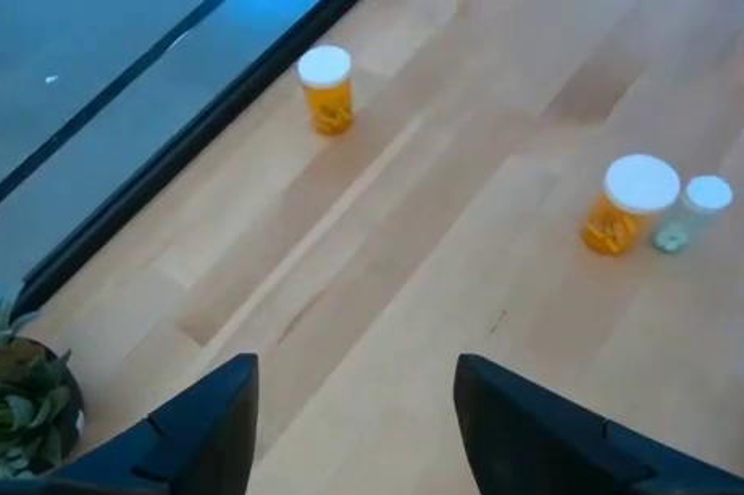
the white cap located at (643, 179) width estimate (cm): 4.6
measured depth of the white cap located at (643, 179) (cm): 34.7
